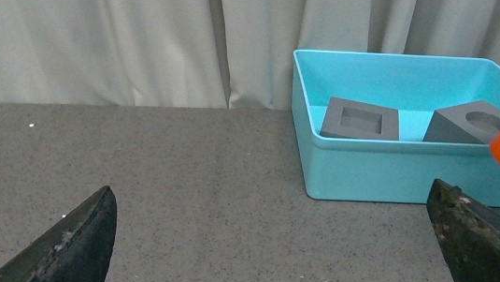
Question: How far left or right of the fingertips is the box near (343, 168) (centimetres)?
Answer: It's 11.8 centimetres to the right.

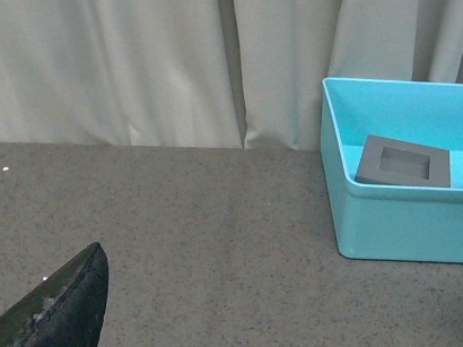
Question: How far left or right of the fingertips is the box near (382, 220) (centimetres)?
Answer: It's 11.8 centimetres to the right.

